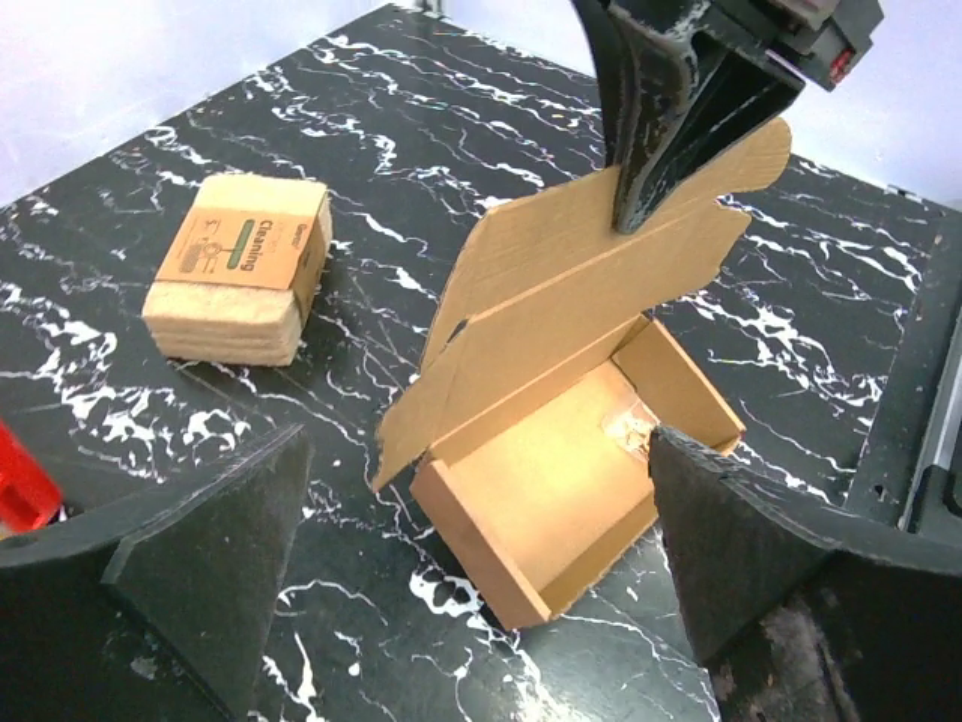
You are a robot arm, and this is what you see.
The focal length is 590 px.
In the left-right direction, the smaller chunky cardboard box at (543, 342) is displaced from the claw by 3.0 centimetres right.
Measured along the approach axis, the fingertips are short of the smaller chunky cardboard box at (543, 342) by 11.1 centimetres.
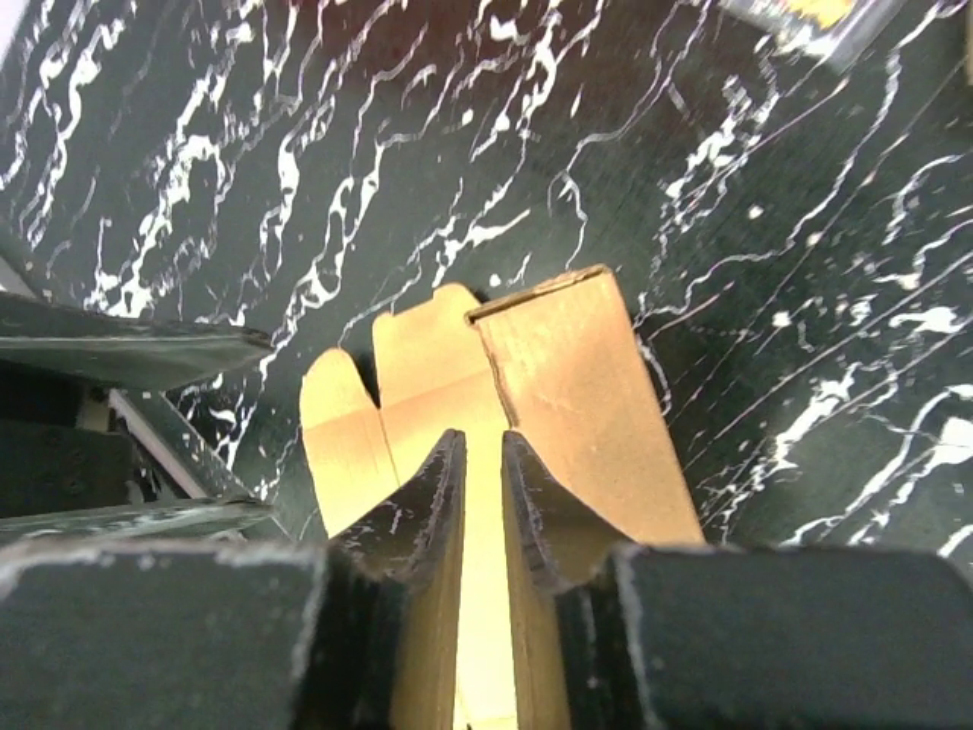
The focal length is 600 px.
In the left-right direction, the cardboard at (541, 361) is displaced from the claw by 1.8 centimetres right.
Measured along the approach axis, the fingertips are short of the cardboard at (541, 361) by 4.9 centimetres.
